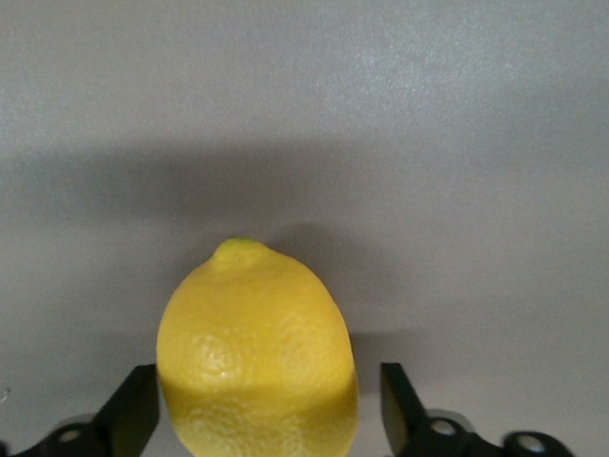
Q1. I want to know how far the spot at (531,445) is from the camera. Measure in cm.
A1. 9.8

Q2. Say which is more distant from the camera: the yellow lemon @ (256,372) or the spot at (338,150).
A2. spot at (338,150)

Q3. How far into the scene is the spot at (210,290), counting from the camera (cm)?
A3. 13.5

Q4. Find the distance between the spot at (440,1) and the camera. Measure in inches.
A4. 5.7

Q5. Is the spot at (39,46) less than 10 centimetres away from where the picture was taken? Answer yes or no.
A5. No.

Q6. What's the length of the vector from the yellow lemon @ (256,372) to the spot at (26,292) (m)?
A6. 0.115

